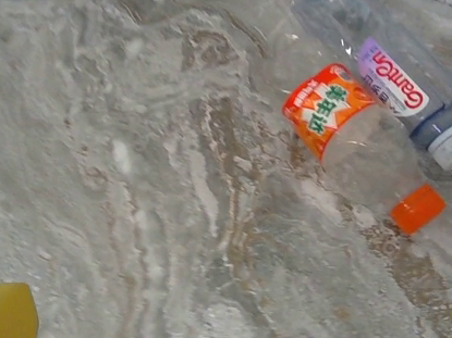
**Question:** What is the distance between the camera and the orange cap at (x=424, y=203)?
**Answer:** 24.6 cm

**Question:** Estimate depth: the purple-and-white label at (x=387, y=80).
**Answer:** 27.8 cm

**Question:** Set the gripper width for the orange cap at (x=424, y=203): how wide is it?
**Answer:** 1.9 cm

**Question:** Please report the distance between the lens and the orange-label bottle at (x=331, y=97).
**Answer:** 26.7 cm

